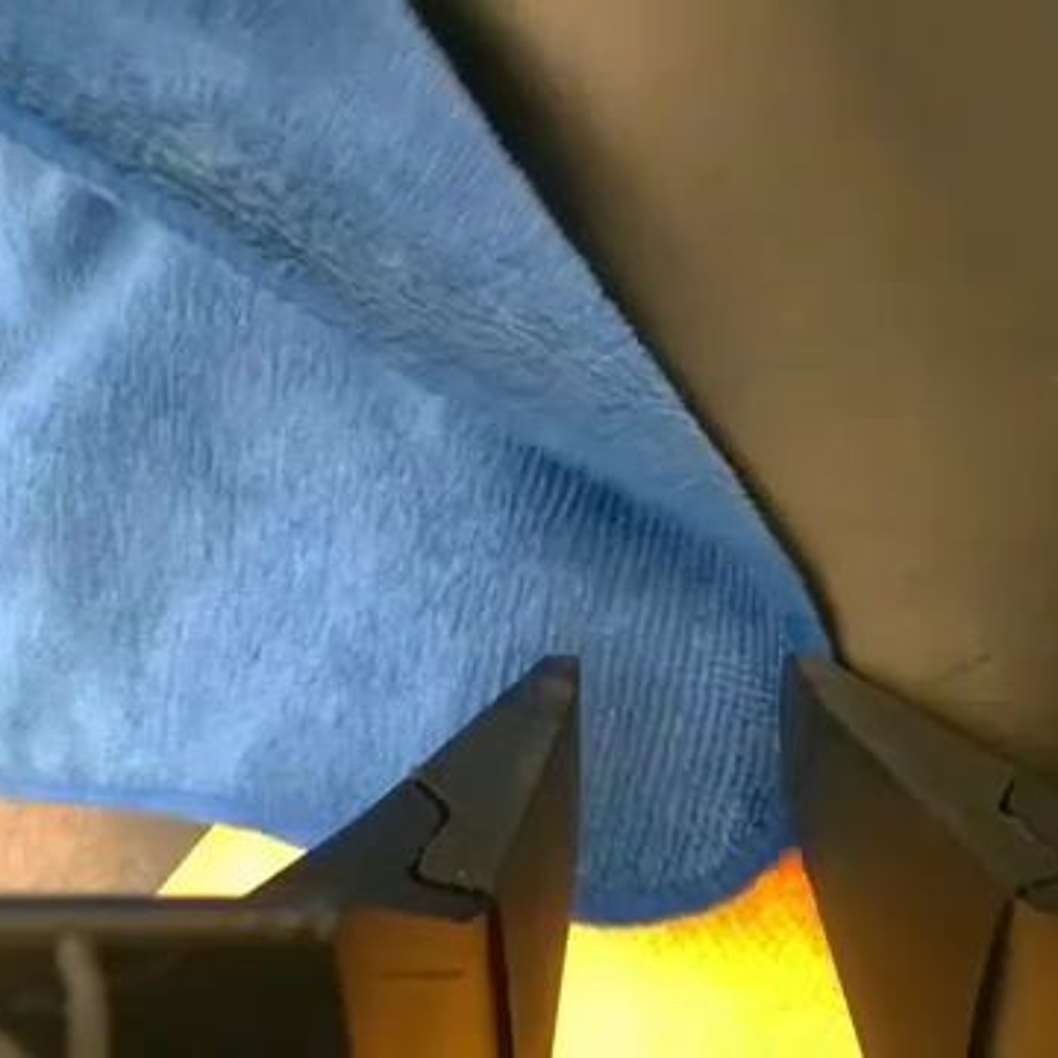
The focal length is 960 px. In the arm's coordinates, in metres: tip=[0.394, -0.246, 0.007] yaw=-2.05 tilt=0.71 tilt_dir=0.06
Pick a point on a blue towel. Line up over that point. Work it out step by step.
Blue towel: at (195, 451)
Going straight down, the gripper lands at: (701, 709)
Error right in the image ≈ -0.086 m
Error up in the image ≈ 0.044 m
Image right, in the arm's axes = (cos(yaw), sin(yaw)) = (cos(-2.05), sin(-2.05)) = (-0.461, -0.887)
Image up, in the arm's axes = (-sin(yaw), cos(yaw)) = (0.887, -0.461)
Move = error right * image right + error up * image up = -0.086 * (-0.461, -0.887) + 0.044 * (0.887, -0.461) = (0.079, 0.056) m
Goal = tip + move = (0.394, -0.246) + (0.079, 0.056) = (0.473, -0.190) m
Length of the move = sqrt(0.079^2 + 0.056^2) = 0.097 m
Lined up to begin with (within 0.02 m)? 0.097 >= 0.02, so no
